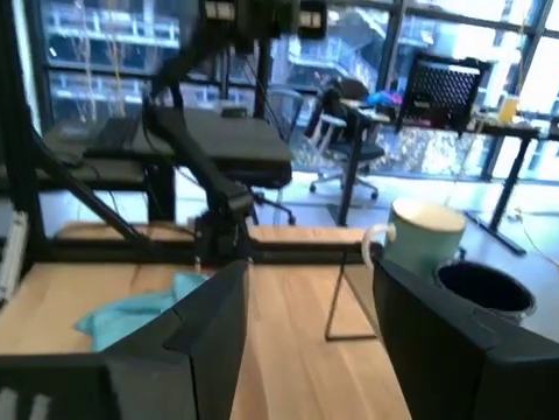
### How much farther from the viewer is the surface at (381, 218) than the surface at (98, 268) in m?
2.64 m

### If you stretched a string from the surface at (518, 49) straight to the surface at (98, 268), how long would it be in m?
5.11 m

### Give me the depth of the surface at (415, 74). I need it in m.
2.38 m

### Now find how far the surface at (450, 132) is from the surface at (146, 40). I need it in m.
2.97 m

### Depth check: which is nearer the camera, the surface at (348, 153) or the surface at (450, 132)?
the surface at (450, 132)

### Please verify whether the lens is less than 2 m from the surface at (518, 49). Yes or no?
no

